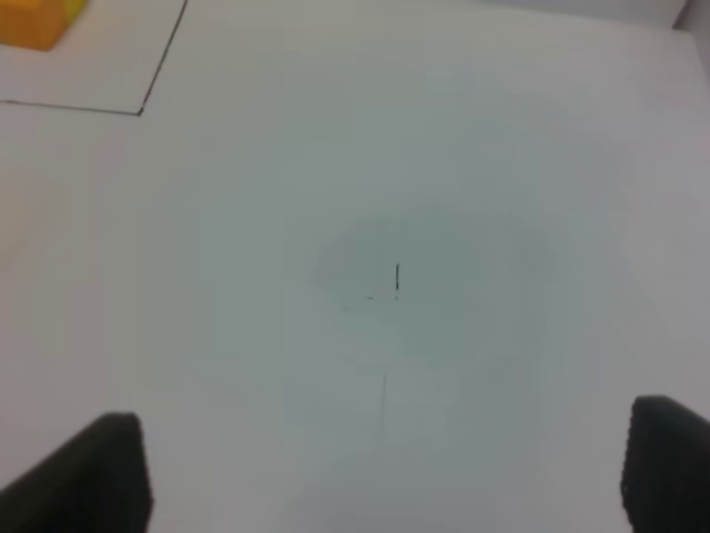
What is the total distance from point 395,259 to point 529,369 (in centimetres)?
11.4

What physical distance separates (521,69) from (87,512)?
59.7 cm

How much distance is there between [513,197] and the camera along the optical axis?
1.688ft

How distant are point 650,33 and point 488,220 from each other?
0.34 meters

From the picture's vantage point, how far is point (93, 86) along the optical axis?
1.772ft

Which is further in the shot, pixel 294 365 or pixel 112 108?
pixel 112 108

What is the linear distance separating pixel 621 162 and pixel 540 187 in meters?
0.08

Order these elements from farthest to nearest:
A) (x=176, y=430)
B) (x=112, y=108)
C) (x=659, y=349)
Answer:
(x=112, y=108) → (x=659, y=349) → (x=176, y=430)

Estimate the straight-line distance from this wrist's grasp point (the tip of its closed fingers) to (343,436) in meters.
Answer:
0.27

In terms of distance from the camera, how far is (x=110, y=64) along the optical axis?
1.832 ft

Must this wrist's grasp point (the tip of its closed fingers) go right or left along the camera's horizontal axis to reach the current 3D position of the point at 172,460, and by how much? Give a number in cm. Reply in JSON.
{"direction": "left", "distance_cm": 10.0}

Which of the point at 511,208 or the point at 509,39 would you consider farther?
the point at 509,39

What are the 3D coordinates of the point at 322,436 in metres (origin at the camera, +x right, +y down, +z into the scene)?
(-0.020, 0.094, 0.377)

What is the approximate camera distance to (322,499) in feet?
1.17

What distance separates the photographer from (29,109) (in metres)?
0.52

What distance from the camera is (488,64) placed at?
619mm

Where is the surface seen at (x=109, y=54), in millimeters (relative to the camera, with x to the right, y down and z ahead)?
(-206, -176, 567)

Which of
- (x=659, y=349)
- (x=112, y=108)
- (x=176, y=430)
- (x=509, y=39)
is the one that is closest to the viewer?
(x=176, y=430)

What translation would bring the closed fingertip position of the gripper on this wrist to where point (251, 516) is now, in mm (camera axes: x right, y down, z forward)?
(-56, 97, 225)

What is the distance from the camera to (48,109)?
518 mm

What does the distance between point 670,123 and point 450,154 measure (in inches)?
8.21

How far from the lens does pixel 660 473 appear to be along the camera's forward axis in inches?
4.20

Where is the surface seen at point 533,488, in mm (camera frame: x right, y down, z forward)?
(96, 120, 372)

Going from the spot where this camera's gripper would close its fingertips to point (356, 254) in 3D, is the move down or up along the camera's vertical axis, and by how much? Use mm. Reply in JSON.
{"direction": "up", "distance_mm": 39}

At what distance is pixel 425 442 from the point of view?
381 mm

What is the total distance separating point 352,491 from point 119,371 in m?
0.15
